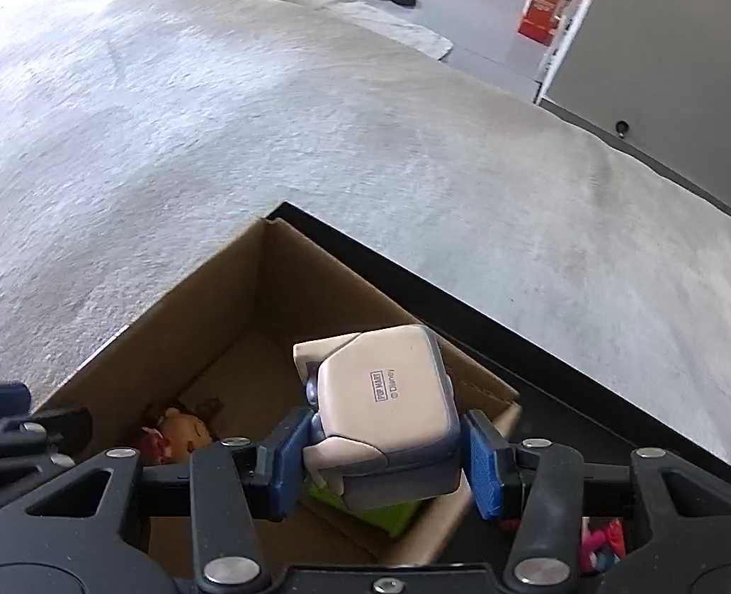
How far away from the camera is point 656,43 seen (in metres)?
1.169

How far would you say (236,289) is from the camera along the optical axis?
0.268 meters

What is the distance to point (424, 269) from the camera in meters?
0.399

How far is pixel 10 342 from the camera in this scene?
0.276 meters

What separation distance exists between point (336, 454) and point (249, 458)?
1.09 inches

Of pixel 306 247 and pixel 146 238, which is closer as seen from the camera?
pixel 306 247

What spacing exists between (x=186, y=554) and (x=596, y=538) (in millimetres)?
215

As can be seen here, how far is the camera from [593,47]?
1.267m

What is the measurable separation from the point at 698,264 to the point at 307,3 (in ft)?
5.067

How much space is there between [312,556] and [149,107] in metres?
0.408

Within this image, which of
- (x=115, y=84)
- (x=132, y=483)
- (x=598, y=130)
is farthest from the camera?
(x=598, y=130)

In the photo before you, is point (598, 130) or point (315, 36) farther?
point (598, 130)

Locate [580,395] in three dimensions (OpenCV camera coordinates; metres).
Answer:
(0.142, 0.066, 0.328)

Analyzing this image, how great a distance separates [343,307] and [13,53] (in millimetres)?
533

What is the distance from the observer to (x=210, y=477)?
0.083 meters

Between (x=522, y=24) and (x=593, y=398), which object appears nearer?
(x=593, y=398)

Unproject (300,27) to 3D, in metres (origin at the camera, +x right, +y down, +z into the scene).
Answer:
(-0.084, -0.335, 0.597)

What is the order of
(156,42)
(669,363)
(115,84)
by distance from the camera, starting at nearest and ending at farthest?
(669,363)
(115,84)
(156,42)

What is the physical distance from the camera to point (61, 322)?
294 millimetres

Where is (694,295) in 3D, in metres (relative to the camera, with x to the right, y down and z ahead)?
(0.325, 0.000, 0.452)

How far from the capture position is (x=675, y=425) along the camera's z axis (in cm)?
35.6

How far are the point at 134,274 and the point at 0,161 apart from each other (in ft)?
0.624

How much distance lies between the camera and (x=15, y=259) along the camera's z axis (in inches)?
12.24
